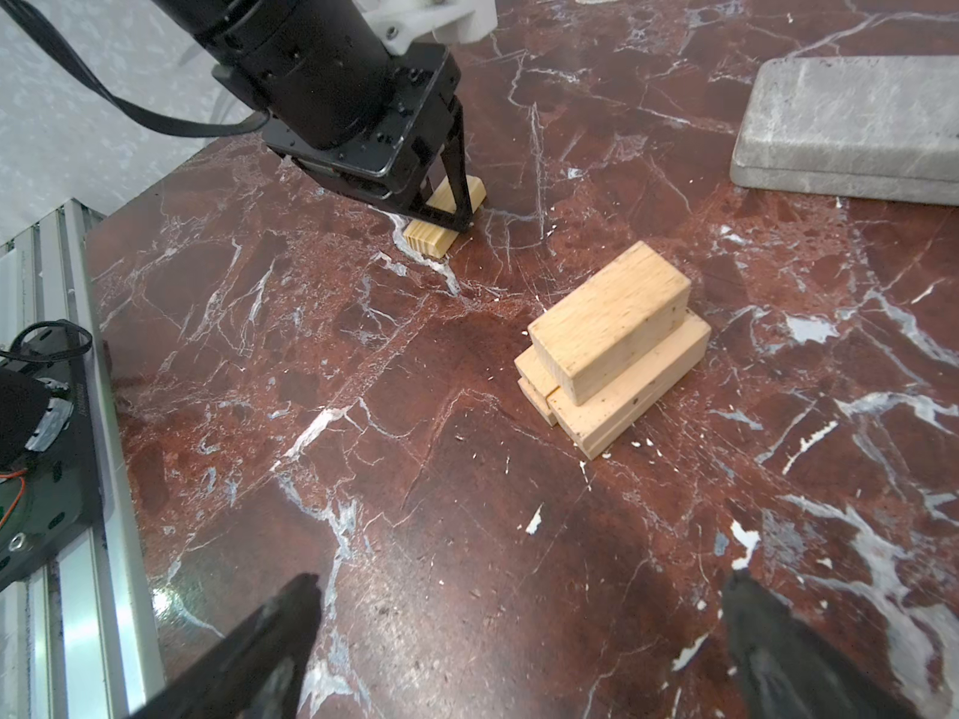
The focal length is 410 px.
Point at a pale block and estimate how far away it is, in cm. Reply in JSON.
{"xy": [593, 423], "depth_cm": 17.2}
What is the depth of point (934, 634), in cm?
14.0
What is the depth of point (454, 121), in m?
0.221
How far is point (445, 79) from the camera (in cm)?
19.1
